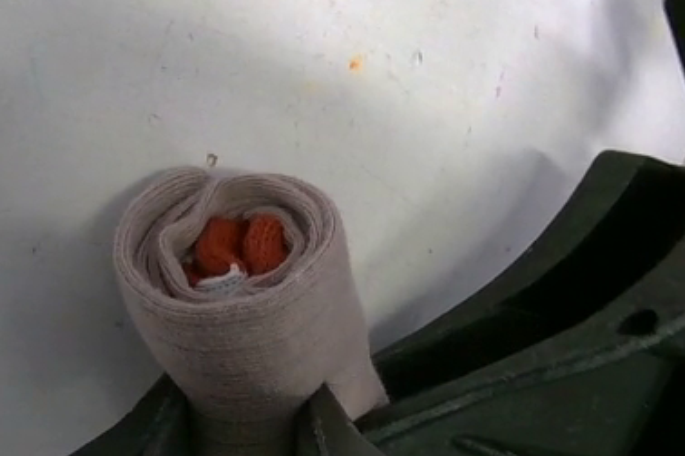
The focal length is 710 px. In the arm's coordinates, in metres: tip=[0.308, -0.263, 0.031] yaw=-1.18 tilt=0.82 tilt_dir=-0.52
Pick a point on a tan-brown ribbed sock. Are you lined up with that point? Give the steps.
Tan-brown ribbed sock: at (249, 351)
Where the gripper would land if lowered straight down: (248, 387)
Gap right in the image: about -0.011 m
Gap up in the image: about 0.018 m
Image right, in the arm's axes = (cos(yaw), sin(yaw)) = (cos(-1.18), sin(-1.18)) = (0.381, -0.925)
Image up, in the arm's axes = (-sin(yaw), cos(yaw)) = (0.925, 0.381)
Move = gap right * image right + gap up * image up = -0.011 * (0.381, -0.925) + 0.018 * (0.925, 0.381) = (0.012, 0.017) m
Target = tip + move = (0.308, -0.263) + (0.012, 0.017) = (0.320, -0.246) m
Length of the move = sqrt(0.012^2 + 0.017^2) = 0.021 m
Lined up (within 0.02 m)? 0.021 >= 0.02, so no
